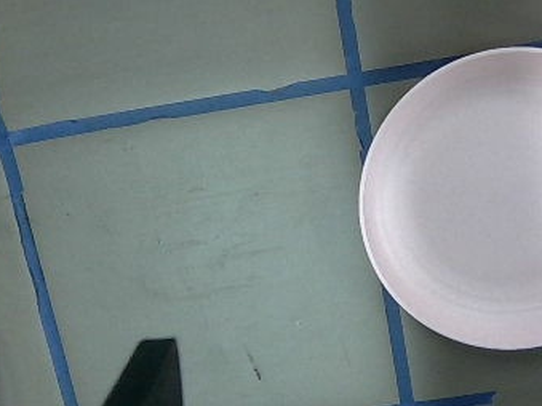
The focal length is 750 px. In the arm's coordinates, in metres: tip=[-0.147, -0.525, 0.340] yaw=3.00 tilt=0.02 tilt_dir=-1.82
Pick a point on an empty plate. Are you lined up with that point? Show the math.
Empty plate: pixel (514, 195)
Spot straight below the gripper: (379, 145)
Gap right in the picture ≈ 0.089 m
Gap up in the picture ≈ -0.039 m
Picture right, in the arm's axes = (cos(yaw), sin(yaw)) = (cos(3.00), sin(3.00)) = (-0.990, 0.141)
Picture up, in the arm's axes = (-sin(yaw), cos(yaw)) = (-0.141, -0.990)
Move = gap right · picture right + gap up · picture up = 0.089 · (-0.990, 0.141) + (-0.039) · (-0.141, -0.990) = (-0.083, 0.051) m
Target = tip + move = (-0.147, -0.525) + (-0.083, 0.051) = (-0.230, -0.474) m
Length of the move = √((-0.083)² + 0.051²) = 0.097 m
Lined up (within 0.02 m)? 0.097 ≥ 0.02, so no
